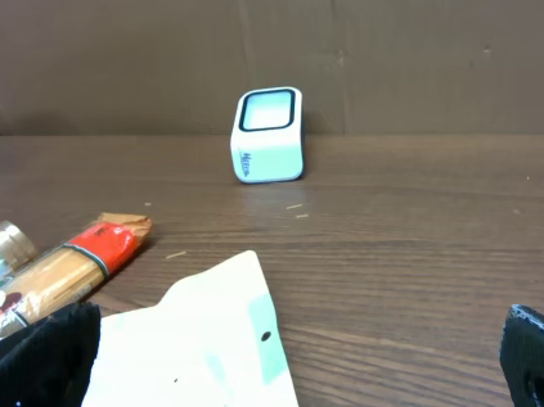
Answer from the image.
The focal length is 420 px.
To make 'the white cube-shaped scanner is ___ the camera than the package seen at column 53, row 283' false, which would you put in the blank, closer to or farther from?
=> Closer to
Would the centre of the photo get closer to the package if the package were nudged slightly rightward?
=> Yes
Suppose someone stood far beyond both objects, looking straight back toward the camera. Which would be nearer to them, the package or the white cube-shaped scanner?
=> The white cube-shaped scanner
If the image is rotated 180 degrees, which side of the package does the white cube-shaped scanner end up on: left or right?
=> Left
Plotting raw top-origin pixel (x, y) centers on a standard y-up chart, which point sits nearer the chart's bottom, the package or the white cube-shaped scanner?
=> The white cube-shaped scanner
